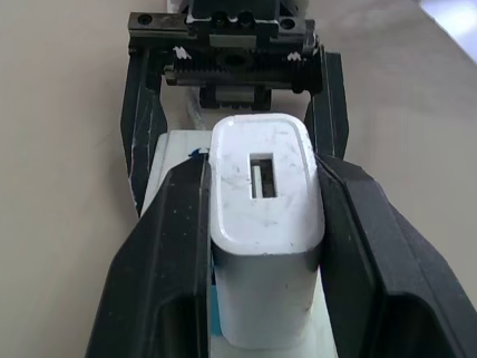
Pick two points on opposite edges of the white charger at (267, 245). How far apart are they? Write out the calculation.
Actual size ~ 5.6 cm
Opposite edges: (265, 114), (269, 349)
Size in pixels = sqrt((269 - 265)**2 + (349 - 114)**2) = 235 px
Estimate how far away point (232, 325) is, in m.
0.101
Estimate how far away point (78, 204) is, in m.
0.196
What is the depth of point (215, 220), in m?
0.085
